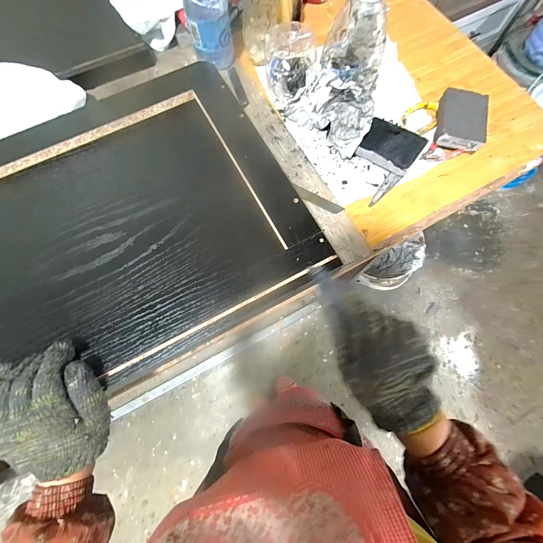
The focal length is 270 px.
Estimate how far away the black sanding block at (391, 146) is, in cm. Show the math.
Endpoints: (364, 135), (415, 160)
True size ≈ 9.2 cm
Size in pixels = √((415 − 364)² + (160 − 135)²) = 57 px
Depth = focal length × true size / size in pixels = 270 × 9.2 / 57 = 43.6 cm
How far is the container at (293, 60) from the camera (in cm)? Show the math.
Endpoints: (283, 23), (283, 109)
True size ≈ 14.5 cm
Size in pixels = 109 − 23 = 86 px
Depth = focal length × true size / size in pixels = 270 × 14.5 / 86 = 45.5 cm
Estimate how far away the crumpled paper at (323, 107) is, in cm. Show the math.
Endpoints: (304, 89), (367, 132)
True size ≈ 12.6 cm
Size in pixels = √((367 − 304)² + (132 − 89)²) = 76 px
Depth = focal length × true size / size in pixels = 270 × 12.6 / 76 = 44.8 cm
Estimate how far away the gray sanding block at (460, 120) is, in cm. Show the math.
Endpoints: (467, 90), (458, 150)
True size ≈ 10.1 cm
Size in pixels = √((467 − 458)² + (150 − 90)²) = 61 px
Depth = focal length × true size / size in pixels = 270 × 10.1 / 61 = 44.7 cm
